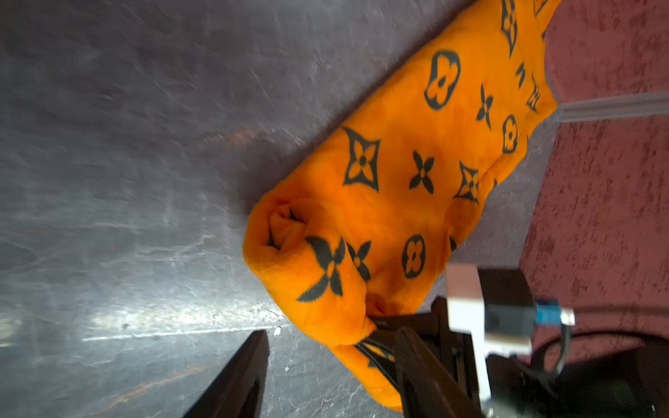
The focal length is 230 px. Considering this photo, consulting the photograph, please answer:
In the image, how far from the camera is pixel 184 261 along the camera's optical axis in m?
0.162

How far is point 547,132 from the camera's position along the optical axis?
55.2 centimetres

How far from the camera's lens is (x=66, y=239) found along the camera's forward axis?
0.418 ft

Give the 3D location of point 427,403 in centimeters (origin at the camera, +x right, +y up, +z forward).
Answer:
(2.8, -5.3, 6.8)

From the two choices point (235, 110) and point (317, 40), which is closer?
point (235, 110)

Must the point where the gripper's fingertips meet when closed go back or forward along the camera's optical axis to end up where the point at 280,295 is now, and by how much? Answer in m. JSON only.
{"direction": "forward", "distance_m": 0.054}

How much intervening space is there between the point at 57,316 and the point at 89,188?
70 mm

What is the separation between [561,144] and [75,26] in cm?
91.2

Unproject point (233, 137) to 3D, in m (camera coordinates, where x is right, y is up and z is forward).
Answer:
(-0.070, 0.046, 0.167)

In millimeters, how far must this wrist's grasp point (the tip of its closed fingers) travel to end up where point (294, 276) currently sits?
53

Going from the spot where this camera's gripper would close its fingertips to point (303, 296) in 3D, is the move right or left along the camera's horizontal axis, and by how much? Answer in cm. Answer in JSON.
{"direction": "left", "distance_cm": 1.8}

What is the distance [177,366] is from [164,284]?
2.43 inches

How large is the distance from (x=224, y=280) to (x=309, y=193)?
0.300 ft

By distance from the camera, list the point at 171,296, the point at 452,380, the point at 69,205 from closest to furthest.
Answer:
1. the point at 452,380
2. the point at 69,205
3. the point at 171,296

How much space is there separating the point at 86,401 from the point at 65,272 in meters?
0.080

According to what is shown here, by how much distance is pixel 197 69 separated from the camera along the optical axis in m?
0.148

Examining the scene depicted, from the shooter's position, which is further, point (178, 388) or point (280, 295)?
point (178, 388)

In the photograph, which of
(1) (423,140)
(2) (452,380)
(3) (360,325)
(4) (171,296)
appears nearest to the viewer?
(2) (452,380)

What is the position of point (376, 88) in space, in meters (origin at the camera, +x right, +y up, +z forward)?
(0.045, 0.111, 0.235)

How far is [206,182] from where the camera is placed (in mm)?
162

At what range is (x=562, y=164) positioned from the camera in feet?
2.039

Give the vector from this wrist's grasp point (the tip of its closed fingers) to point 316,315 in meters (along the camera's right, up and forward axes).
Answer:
(-0.011, -0.019, 0.065)

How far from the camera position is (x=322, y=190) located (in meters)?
0.201

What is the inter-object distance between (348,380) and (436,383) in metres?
0.270

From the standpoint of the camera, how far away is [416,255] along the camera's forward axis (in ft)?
0.976

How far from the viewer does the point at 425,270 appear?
0.311 metres

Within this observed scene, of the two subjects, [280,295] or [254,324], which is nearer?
[280,295]
